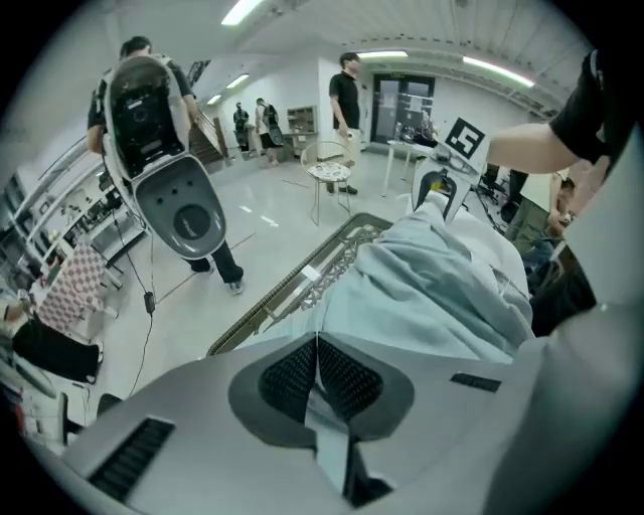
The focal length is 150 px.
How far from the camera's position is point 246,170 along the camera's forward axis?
2.992 metres

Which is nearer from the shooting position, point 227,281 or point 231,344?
point 231,344

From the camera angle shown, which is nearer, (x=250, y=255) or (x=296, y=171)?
(x=250, y=255)

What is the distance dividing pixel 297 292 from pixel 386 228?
0.355 metres

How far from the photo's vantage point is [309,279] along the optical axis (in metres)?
0.361

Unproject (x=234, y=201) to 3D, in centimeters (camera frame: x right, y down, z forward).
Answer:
(-129.0, -88.9, 209.9)

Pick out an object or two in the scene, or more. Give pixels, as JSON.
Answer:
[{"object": "pillowcase", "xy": [443, 282]}]

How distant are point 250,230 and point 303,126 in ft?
10.284

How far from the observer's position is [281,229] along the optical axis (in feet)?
5.124

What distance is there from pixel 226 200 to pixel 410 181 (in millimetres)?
3331

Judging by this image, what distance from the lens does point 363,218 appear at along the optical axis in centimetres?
51.3

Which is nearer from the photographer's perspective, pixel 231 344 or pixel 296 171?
pixel 231 344

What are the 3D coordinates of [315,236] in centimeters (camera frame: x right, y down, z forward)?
(-2.8, -21.5, 146.5)

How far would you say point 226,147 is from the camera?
3.729 meters

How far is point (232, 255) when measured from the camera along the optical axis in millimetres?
1329

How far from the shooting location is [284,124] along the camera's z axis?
3.098 meters

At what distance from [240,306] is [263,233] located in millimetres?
805

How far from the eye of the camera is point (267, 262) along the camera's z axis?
126.8cm
